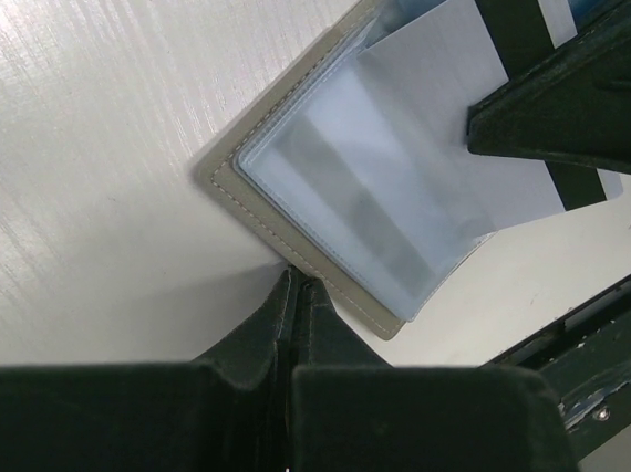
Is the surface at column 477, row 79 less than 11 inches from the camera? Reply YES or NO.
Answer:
YES
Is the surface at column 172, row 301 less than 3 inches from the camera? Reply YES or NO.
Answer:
NO
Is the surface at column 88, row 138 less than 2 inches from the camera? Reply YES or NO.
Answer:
NO
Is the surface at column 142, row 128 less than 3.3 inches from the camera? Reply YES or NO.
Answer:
NO
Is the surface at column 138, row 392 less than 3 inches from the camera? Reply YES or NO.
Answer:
YES
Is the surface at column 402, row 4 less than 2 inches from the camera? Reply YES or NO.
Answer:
NO
